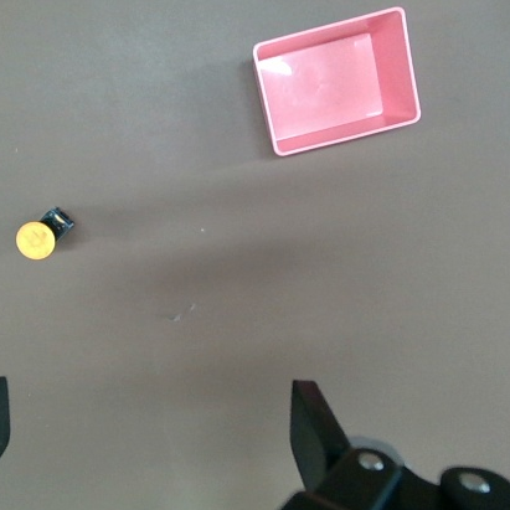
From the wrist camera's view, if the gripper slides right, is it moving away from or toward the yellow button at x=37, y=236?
away from
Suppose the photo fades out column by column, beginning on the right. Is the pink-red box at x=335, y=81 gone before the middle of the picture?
yes
